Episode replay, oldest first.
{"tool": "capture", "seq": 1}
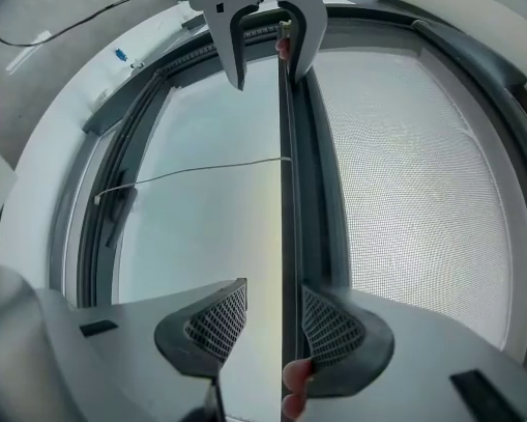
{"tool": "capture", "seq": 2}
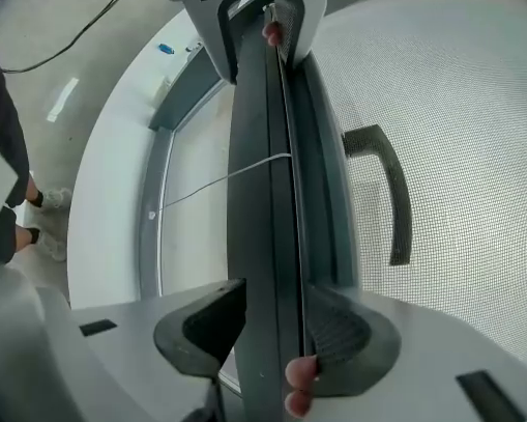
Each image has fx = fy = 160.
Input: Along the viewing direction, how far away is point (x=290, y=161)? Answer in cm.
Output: 12.2 cm
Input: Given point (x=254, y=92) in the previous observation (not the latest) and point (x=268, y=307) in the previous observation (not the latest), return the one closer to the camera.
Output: Point (x=268, y=307) in the previous observation (not the latest)
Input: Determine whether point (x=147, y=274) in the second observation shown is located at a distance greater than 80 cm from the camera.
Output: No
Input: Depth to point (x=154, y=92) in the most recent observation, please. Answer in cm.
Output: 51.3 cm
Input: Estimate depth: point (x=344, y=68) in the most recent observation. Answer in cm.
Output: 17.3 cm
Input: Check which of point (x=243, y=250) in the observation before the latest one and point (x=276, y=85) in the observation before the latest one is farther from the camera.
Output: Point (x=276, y=85) in the observation before the latest one
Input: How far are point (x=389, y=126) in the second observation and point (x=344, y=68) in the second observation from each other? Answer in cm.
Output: 13.2 cm
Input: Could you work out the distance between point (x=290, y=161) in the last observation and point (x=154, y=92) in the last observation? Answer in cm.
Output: 80.1 cm
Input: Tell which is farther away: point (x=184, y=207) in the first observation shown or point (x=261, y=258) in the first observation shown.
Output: Point (x=184, y=207) in the first observation shown
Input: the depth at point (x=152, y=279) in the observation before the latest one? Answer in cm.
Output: 24.0 cm
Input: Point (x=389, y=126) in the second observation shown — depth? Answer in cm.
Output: 13.7 cm
